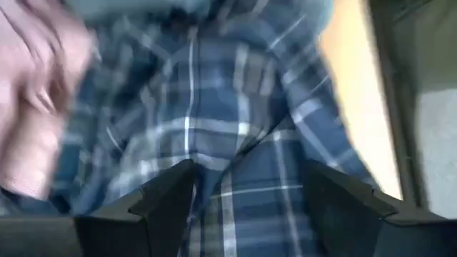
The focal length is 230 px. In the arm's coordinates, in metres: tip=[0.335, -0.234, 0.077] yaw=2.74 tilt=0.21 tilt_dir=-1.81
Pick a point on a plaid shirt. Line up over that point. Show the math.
Plaid shirt: pixel (235, 115)
Where the gripper would land: (251, 171)
Offset right in the image ≈ -0.007 m
Offset up in the image ≈ 0.026 m
Image right, in the arm's axes = (cos(yaw), sin(yaw)) = (cos(2.74), sin(2.74)) = (-0.920, 0.391)
Image up, in the arm's axes = (-sin(yaw), cos(yaw)) = (-0.391, -0.920)
Move = offset right · image right + offset up · image up = -0.007 · (-0.920, 0.391) + 0.026 · (-0.391, -0.920) = (-0.004, -0.027) m
Target = tip + move = (0.335, -0.234) + (-0.004, -0.027) = (0.331, -0.261) m
Distance to move = √((-0.004)² + (-0.027)²) = 0.027 m
Lined up already (within 0.02 m)? 0.027 ≥ 0.02, so no
